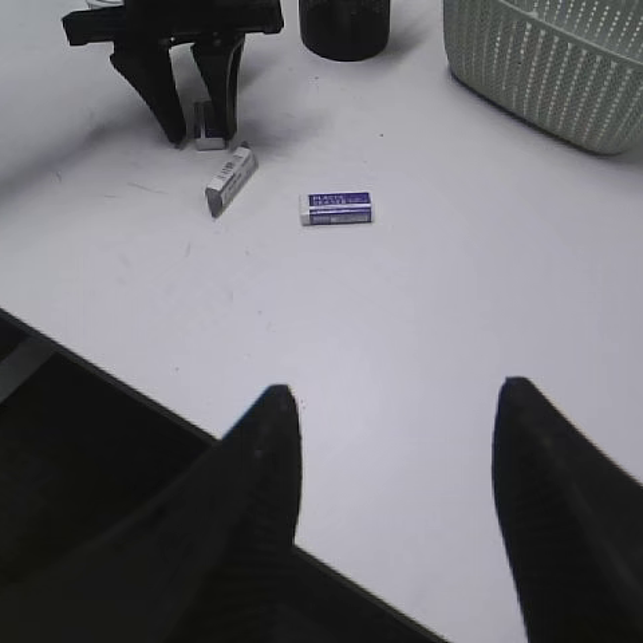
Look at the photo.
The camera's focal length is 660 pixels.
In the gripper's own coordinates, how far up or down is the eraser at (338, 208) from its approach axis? 5.4 cm down
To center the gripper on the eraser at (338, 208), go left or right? left
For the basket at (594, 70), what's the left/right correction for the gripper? 13.6 cm right
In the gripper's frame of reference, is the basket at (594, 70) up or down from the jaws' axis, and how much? 2.8 cm up
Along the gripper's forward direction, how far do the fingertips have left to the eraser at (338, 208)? about 32.4 cm
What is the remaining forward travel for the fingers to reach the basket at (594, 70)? about 36.4 cm
